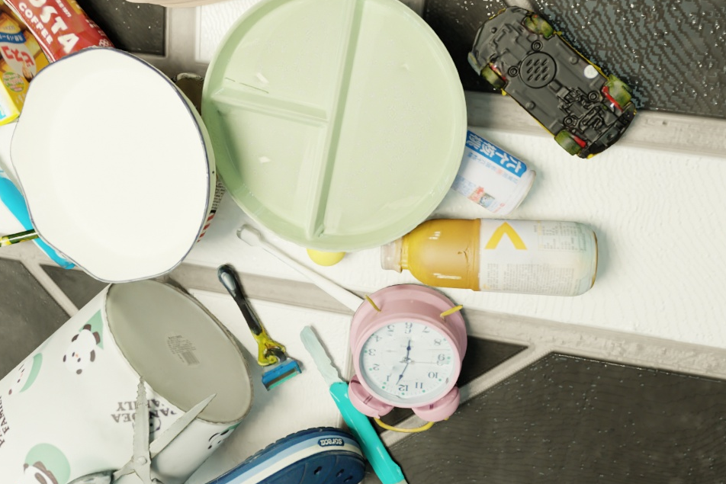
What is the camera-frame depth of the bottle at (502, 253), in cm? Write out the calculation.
Edges: (380, 251), (597, 259)
Real size across the line of sight ≈ 19.9 cm
Size in the image = √((597 - 380)² + (259 - 251)²) = 217 px
Focal length ≈ 700 px
Distance from the camera = focal length × real size / size in the image = 700 × 19.9 / 217 = 64.2 cm
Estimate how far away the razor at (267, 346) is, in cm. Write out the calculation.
Edges: (221, 266), (286, 381)
Real size across the line of sight ≈ 14.0 cm
Size in the image = √((286 - 221)² + (381 - 266)²) = 132 px
Distance from the camera = focal length × real size / size in the image = 700 × 14.0 / 132 = 74.2 cm
